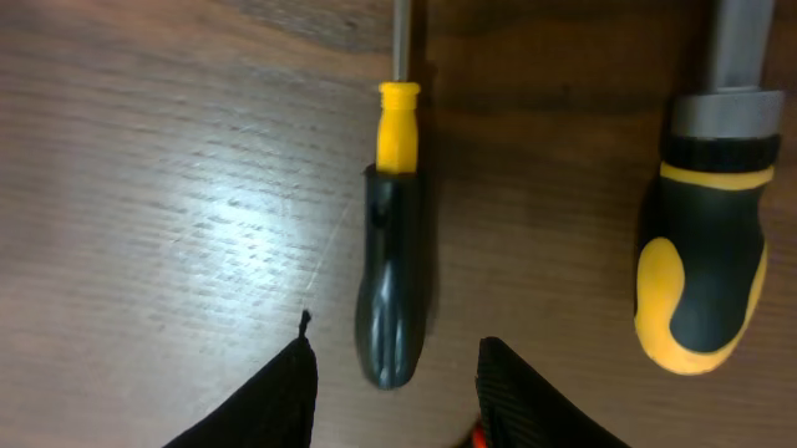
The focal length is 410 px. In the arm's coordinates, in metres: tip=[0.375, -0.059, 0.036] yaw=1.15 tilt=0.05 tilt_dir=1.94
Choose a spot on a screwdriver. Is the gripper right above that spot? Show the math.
Screwdriver: at (701, 268)
Going straight down, the gripper lands at: (391, 302)
Offset right in the image ≈ 0.083 m
Offset up in the image ≈ 0.016 m
Image right, in the arm's axes = (cos(yaw), sin(yaw)) = (cos(1.15), sin(1.15)) = (0.408, 0.913)
Image up, in the arm's axes = (-sin(yaw), cos(yaw)) = (-0.913, 0.408)
Move = offset right × image right + offset up × image up = 0.083 × (0.408, 0.913) + 0.016 × (-0.913, 0.408) = (0.019, 0.082) m
Target = tip + move = (0.375, -0.059) + (0.019, 0.082) = (0.394, 0.023) m
Length of the move = √(0.019² + 0.082²) = 0.084 m
Lined up (within 0.02 m)? 0.084 ≥ 0.02, so no
